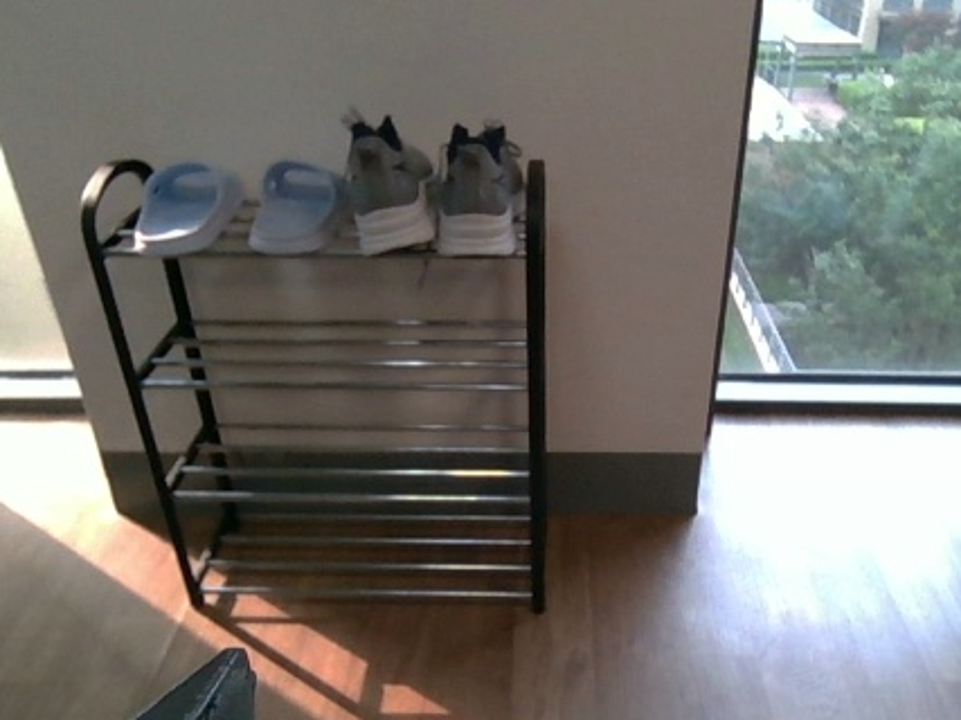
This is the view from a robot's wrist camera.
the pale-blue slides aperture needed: 3.9 inches
